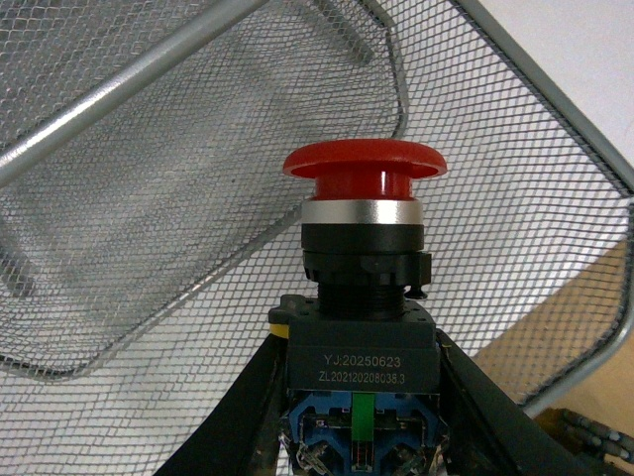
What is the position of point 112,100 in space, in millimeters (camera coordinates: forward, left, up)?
(109, 57, 40)

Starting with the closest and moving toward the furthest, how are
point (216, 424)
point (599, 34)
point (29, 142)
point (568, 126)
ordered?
1. point (216, 424)
2. point (29, 142)
3. point (568, 126)
4. point (599, 34)

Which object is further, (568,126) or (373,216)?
(568,126)

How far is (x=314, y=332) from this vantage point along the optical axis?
3.23 inches

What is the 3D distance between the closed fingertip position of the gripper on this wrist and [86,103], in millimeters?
93

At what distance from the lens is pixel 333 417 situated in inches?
3.28

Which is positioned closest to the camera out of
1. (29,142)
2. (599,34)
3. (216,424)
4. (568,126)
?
(216,424)

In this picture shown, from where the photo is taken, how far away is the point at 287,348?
0.284 ft

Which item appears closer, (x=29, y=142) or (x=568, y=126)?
(x=29, y=142)

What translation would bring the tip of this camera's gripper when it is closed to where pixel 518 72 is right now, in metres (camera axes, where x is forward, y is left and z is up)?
(0.043, -0.065, 0.084)

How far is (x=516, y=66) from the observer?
0.474 ft

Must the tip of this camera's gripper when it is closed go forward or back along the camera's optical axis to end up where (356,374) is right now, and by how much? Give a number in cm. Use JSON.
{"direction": "back", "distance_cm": 2.1}

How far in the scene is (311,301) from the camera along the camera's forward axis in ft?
0.323

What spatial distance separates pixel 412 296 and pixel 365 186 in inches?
1.20

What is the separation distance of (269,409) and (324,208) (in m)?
0.041

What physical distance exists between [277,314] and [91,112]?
77mm

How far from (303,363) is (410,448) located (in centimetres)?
2.9

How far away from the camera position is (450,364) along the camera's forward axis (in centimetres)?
8.2

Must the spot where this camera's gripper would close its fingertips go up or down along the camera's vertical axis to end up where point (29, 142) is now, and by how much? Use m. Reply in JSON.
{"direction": "up", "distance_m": 0.048}

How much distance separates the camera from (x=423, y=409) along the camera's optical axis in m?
0.082

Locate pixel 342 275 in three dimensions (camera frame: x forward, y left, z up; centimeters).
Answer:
(8.4, -0.5, -0.7)

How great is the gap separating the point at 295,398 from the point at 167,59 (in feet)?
0.318

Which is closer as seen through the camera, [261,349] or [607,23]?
[261,349]

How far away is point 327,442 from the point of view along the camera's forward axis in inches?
3.28

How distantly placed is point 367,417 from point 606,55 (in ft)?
0.941

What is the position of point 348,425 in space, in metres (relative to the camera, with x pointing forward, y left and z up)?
(0.083, -0.007, -0.038)

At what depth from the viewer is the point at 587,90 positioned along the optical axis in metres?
0.243
